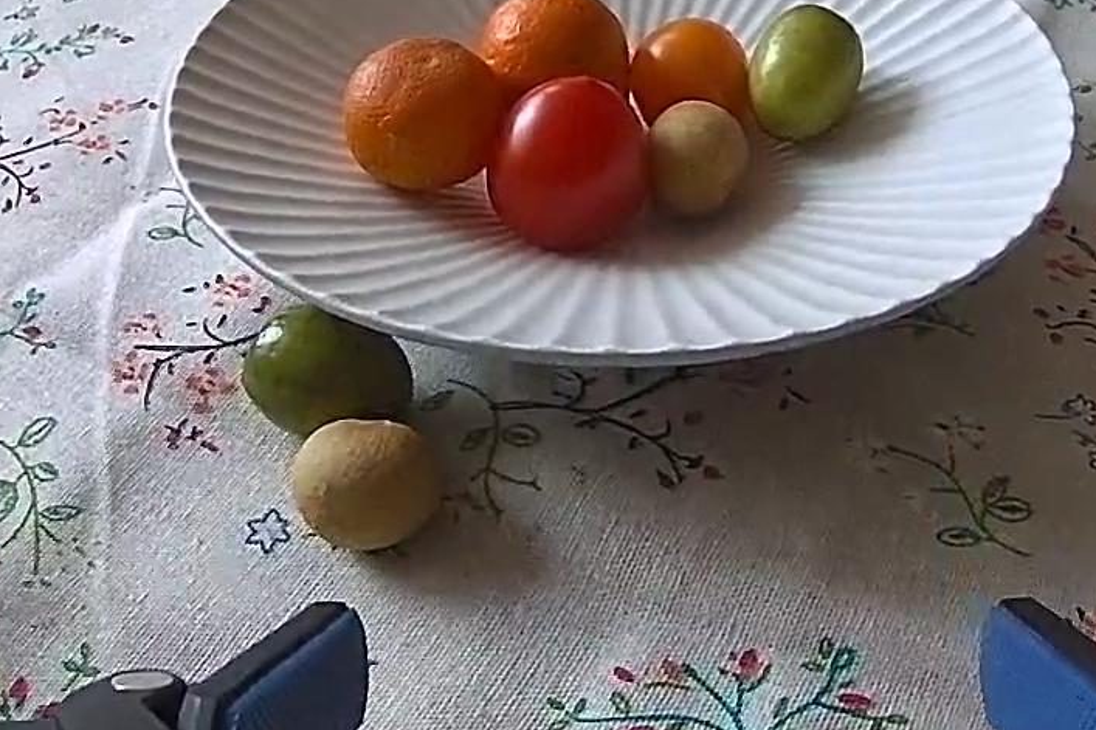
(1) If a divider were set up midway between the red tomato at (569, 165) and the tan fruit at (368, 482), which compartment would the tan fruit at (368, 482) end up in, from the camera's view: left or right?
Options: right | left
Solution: left
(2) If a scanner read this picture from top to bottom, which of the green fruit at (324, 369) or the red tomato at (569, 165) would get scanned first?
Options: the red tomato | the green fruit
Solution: the red tomato
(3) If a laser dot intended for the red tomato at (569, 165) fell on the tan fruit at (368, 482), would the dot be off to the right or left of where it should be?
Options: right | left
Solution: left
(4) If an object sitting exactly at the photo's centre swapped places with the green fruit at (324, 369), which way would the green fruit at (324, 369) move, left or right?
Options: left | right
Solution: right
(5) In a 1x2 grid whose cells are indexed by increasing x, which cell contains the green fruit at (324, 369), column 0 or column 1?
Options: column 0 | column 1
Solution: column 0
